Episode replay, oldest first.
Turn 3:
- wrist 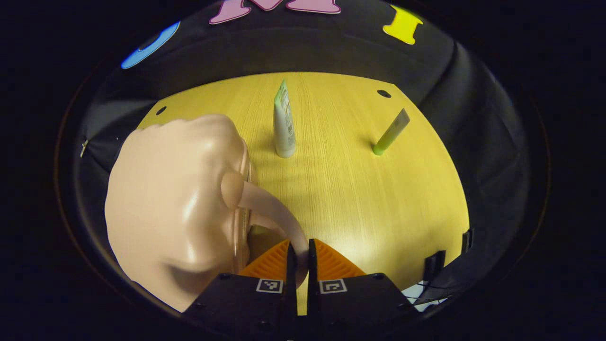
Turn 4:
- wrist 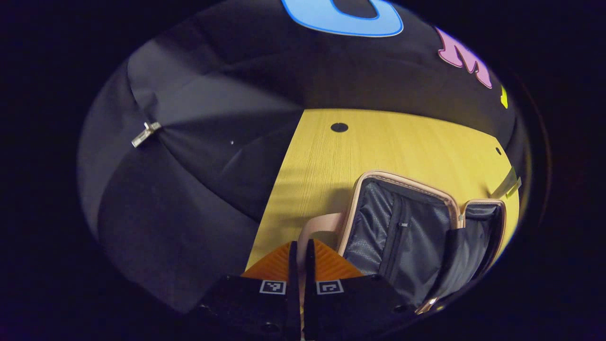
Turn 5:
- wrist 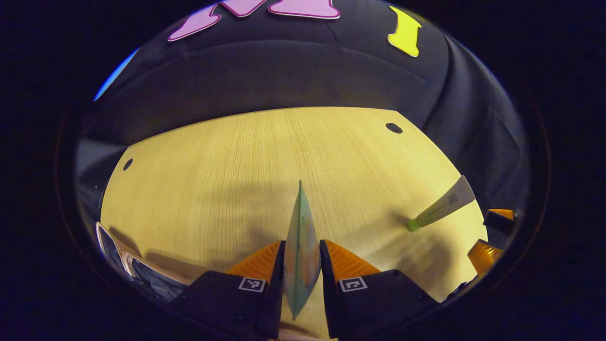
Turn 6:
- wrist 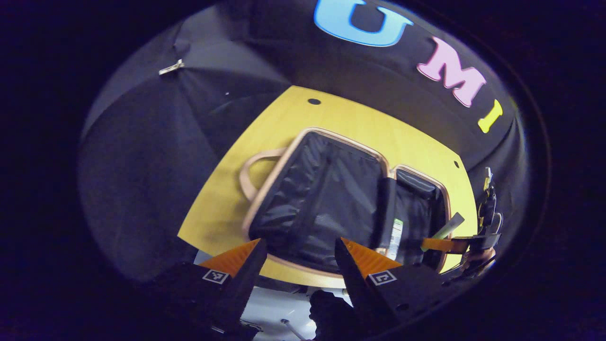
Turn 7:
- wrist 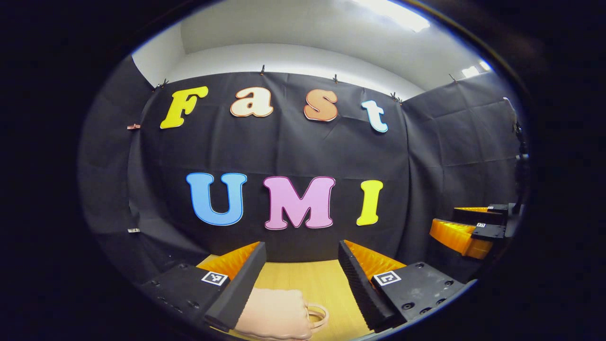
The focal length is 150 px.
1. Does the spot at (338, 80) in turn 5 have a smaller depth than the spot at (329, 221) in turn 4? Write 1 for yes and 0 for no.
0
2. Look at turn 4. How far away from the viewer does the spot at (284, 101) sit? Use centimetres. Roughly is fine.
Approx. 49 centimeters.
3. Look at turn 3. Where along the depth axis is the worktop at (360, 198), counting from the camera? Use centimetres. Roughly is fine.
Approx. 27 centimeters.
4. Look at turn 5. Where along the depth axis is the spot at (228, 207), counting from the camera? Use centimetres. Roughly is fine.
Approx. 21 centimeters.
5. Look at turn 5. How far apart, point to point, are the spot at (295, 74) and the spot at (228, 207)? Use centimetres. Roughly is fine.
Approx. 36 centimeters.
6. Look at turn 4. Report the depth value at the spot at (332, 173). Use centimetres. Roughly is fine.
Approx. 32 centimeters.
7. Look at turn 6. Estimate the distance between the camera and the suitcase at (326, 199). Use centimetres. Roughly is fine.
Approx. 29 centimeters.
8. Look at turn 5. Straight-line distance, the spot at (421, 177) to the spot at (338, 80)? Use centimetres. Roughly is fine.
Approx. 34 centimeters.
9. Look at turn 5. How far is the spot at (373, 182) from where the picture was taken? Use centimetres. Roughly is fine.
Approx. 25 centimeters.
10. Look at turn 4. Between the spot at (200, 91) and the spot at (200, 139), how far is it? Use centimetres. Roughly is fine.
Approx. 19 centimeters.
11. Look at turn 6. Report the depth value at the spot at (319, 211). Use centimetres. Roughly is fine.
Approx. 28 centimeters.
